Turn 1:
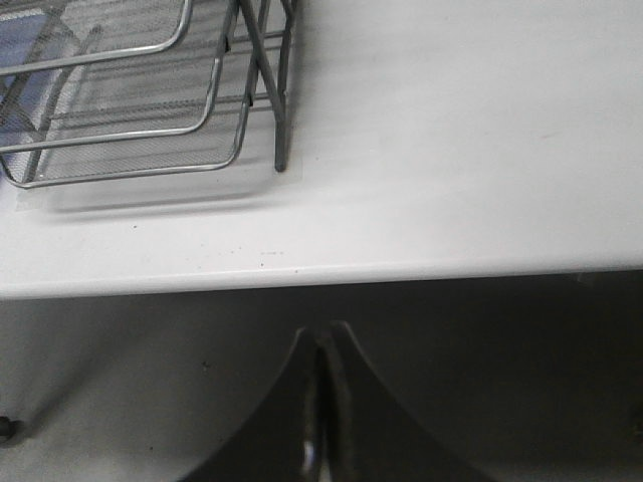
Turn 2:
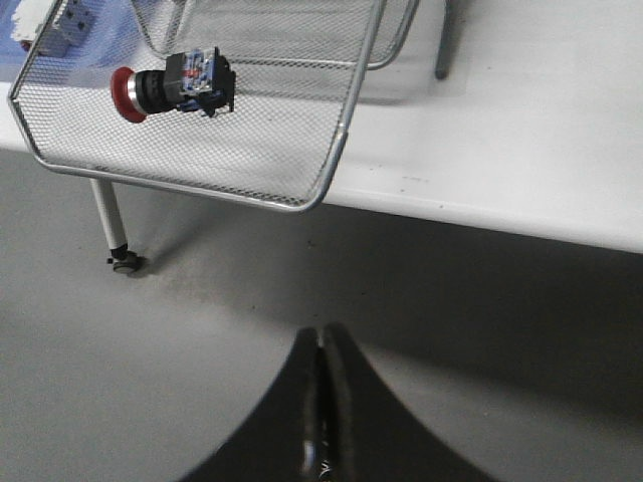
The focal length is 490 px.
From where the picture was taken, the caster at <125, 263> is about 55.5in away.
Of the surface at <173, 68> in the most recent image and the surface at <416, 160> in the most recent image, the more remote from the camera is the surface at <416, 160> in the most recent image.
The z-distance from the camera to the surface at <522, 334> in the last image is 39.7in.
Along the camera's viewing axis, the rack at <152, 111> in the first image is 21.6in out.
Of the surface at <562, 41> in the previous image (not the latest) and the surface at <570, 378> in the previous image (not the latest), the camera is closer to the surface at <562, 41> in the previous image (not the latest).
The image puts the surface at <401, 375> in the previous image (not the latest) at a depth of 43.2in.
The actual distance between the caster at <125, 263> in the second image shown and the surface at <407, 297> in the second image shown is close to 31.7in.
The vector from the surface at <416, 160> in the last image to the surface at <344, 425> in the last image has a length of 12.9in.
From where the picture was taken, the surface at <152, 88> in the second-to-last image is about 22.3in away.
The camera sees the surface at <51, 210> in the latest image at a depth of 61.8in.
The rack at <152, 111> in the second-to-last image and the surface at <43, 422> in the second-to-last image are 41.1in apart.
